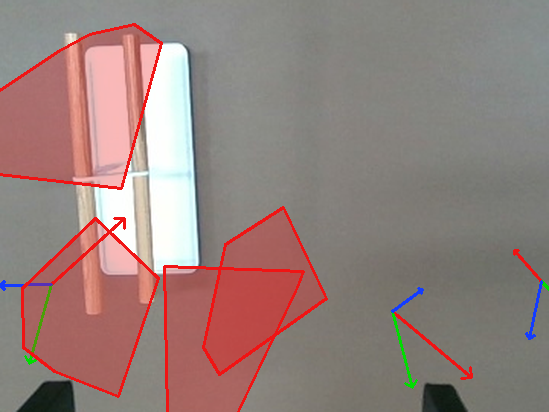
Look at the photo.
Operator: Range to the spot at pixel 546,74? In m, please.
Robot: 0.59 metres.
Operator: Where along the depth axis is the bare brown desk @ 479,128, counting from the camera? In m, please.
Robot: 0.61 metres.
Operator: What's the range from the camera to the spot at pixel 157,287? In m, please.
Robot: 0.65 metres.
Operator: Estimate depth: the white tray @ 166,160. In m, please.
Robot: 0.62 metres.
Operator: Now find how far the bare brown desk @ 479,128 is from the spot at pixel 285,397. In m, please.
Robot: 0.36 metres.
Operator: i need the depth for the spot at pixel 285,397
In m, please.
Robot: 0.66 metres.
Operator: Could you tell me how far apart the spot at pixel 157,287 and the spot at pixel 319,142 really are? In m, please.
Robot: 0.23 metres.
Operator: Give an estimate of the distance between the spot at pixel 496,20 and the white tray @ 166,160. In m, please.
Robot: 0.37 metres.
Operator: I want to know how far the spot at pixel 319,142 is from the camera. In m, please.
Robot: 0.62 metres.
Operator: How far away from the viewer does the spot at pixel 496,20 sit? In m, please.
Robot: 0.59 metres.
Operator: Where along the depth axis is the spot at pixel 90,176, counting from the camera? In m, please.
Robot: 0.54 metres.
